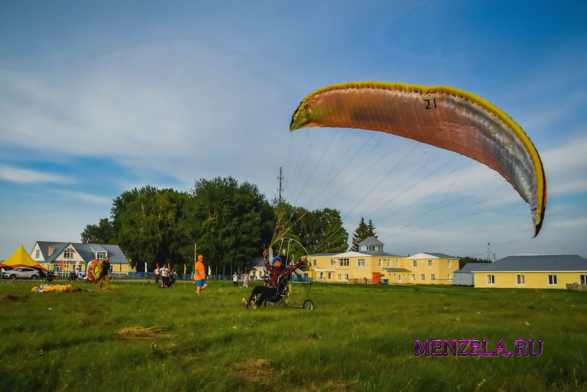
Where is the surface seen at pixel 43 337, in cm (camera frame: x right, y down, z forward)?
(-373, 211, 644)

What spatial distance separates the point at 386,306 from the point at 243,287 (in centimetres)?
1413

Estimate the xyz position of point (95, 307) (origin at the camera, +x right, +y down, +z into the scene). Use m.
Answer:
(-5.14, 2.88, 11.23)

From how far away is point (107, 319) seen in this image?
29.0 feet

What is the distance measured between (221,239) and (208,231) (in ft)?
7.90

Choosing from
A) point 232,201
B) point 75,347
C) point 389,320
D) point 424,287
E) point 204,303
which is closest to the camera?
point 75,347

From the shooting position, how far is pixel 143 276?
6112cm

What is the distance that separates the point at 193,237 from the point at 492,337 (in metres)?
66.6

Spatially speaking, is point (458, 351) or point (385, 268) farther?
point (385, 268)

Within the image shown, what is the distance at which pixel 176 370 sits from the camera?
5.00 m

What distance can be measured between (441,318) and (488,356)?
4597 millimetres

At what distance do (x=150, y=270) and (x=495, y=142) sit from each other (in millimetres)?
74746

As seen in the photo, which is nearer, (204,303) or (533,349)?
(533,349)

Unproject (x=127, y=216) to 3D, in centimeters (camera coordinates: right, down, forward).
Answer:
(-2807, 349, 7306)

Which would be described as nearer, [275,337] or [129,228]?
[275,337]

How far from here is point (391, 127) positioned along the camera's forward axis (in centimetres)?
898

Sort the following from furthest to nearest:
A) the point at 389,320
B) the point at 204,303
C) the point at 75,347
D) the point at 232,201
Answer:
1. the point at 232,201
2. the point at 204,303
3. the point at 389,320
4. the point at 75,347

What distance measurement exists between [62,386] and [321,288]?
23.0 meters

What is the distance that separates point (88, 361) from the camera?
525 centimetres

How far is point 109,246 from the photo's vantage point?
71125mm

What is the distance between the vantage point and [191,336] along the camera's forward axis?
276 inches

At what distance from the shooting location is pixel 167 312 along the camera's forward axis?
1025cm

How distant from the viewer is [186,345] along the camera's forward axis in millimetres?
6316
